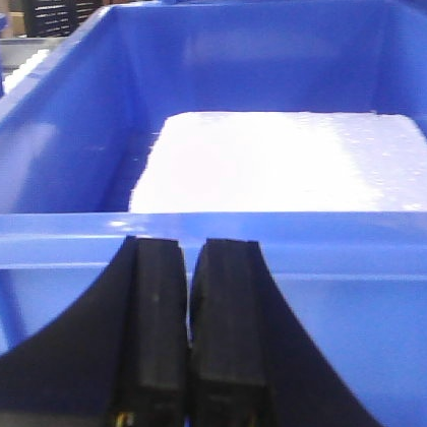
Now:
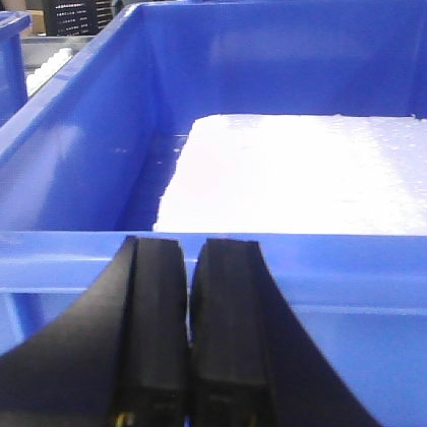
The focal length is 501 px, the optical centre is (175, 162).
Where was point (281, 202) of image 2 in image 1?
[246, 193]
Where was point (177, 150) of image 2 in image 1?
[151, 147]
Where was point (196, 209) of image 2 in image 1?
[166, 201]
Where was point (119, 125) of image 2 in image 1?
[94, 123]
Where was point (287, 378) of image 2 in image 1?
on the gripper
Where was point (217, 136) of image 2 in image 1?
[188, 133]
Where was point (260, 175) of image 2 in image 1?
[228, 168]
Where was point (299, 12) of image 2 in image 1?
[267, 14]
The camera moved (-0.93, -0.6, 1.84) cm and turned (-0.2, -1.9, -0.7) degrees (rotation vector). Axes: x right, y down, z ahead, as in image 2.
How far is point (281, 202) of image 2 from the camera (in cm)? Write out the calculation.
In image 1: (246, 193)
Lens distortion: small
With the camera's turn undone = (246, 193) rotated by (0.2, 1.9, 0.7) degrees = (263, 192)
Shift in x = 263 - 281 = -18 px
Pixels from centre = 263 - 175 = 88 px
Depth = (focal length × move right - pixels from centre × move ahead) / shift = (501 × (-0.93) - 88 × 1.84) / (-18) = (-465.93 - 161.92) / (-18) = -627.85 / (-18) = 34.9 cm
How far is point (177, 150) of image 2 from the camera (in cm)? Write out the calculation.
In image 1: (151, 147)
Lens distortion: small
With the camera's turn undone = (151, 147) rotated by (0.2, 1.9, 0.7) degrees = (168, 145)
Shift in x = 168 - 177 = -9 px, too small to triangulate
Depth by eye ≈ 59.2 cm
